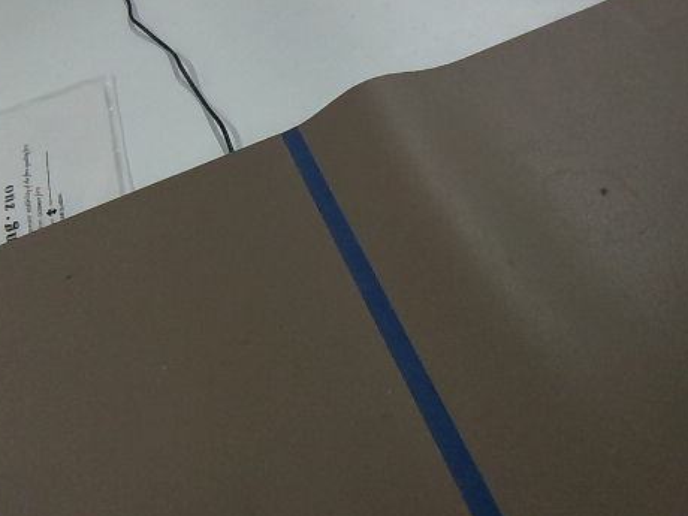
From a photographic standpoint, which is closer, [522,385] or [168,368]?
[522,385]

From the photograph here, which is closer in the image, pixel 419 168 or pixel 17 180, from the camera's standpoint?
pixel 419 168

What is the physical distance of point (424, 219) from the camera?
0.338m

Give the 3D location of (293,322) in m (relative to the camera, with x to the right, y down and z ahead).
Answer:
(-0.023, 0.030, 0.318)

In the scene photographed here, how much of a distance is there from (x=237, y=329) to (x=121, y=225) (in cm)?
9.6

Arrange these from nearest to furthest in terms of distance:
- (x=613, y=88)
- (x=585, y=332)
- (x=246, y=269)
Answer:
(x=585, y=332), (x=246, y=269), (x=613, y=88)

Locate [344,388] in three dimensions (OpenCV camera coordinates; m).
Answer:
(0.000, 0.056, 0.296)

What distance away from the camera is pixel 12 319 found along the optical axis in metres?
0.342

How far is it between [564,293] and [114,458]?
0.678 ft

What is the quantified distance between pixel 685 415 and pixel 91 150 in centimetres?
45.9

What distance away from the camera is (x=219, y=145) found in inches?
21.04

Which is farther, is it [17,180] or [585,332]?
[17,180]

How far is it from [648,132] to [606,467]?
0.571ft

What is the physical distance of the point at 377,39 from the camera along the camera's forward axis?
57.6cm

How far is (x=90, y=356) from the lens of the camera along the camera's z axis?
1.060 ft

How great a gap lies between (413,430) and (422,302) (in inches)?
2.34

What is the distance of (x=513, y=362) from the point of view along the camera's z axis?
29.1 centimetres

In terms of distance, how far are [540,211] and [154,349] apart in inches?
7.56

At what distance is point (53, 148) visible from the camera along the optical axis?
1.830 ft

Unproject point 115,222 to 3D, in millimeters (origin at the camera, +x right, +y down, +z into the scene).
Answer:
(-121, -19, 367)

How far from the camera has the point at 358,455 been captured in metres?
0.279

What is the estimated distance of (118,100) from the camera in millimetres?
581

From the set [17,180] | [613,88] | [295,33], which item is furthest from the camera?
[295,33]
